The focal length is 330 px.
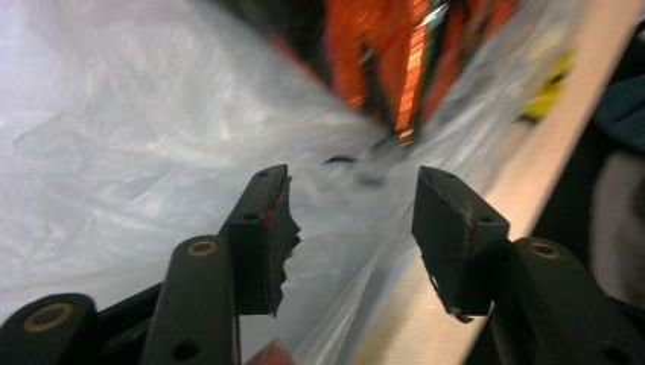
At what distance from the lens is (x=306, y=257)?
0.126 metres

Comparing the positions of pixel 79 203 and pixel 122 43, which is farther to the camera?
pixel 122 43

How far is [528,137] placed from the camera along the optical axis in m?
0.165

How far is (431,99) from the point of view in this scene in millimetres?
109

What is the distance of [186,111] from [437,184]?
11.2 centimetres

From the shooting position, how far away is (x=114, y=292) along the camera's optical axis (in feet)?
0.380

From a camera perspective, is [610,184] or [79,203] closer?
[79,203]

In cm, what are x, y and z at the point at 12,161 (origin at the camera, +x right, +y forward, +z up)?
(-12.4, 13.1, 0.8)

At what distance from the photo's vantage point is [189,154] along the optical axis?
0.141m

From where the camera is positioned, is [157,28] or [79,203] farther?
[157,28]

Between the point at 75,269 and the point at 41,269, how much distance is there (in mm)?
11

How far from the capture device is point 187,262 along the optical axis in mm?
66

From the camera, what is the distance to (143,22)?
6.30 inches

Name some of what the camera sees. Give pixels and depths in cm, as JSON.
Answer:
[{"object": "chip packet", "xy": [394, 61], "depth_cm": 10.4}]

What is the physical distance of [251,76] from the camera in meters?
0.154

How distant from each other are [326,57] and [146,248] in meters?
0.100

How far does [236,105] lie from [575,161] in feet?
0.770

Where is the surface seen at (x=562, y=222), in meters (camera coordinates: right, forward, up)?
(0.156, 0.213, -0.026)
